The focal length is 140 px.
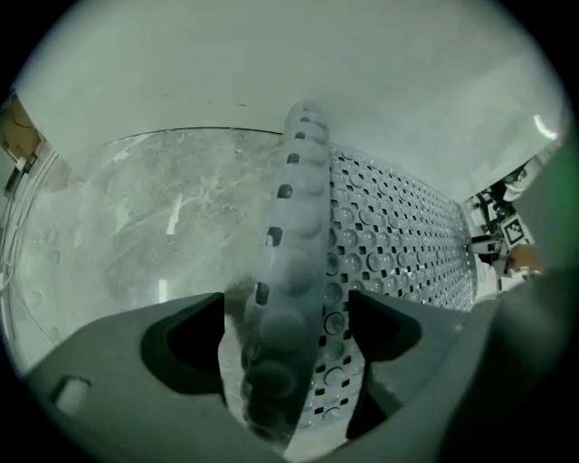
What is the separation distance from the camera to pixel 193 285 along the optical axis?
0.356ft
